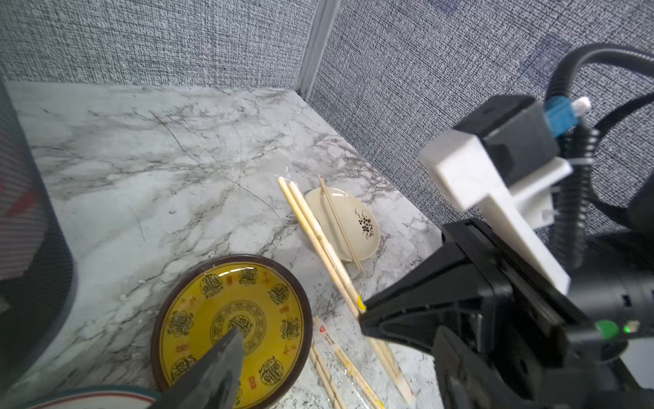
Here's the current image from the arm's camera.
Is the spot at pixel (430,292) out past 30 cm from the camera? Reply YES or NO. NO
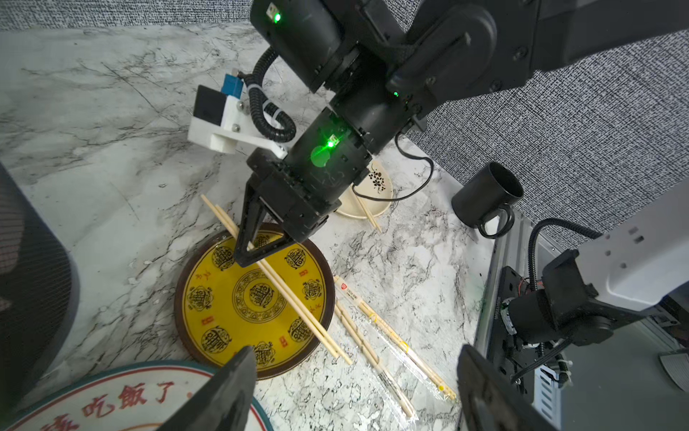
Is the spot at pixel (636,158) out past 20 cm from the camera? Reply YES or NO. YES
